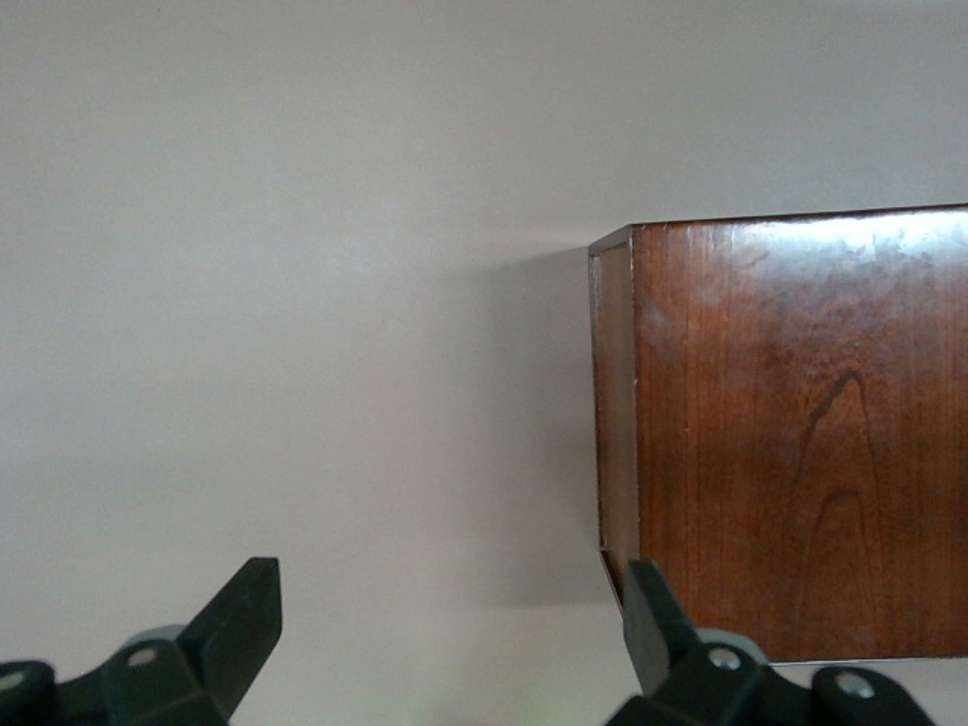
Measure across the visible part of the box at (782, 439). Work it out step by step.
Actual size: about 33.4 cm
Edge pixels: (777, 218), (787, 659)
Size in pixels = sqrt((787 - 777)^2 + (659 - 218)^2) = 441 px
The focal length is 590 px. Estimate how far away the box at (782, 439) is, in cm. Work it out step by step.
Distance from the camera = focal length * actual size / size in pixels = 590 * 33.4 / 441 = 44.7 cm
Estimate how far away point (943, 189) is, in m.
0.604
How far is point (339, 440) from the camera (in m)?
0.652
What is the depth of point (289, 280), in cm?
63.1
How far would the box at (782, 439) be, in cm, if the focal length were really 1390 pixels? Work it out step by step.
Distance from the camera = focal length * actual size / size in pixels = 1390 * 33.4 / 441 = 105.3 cm
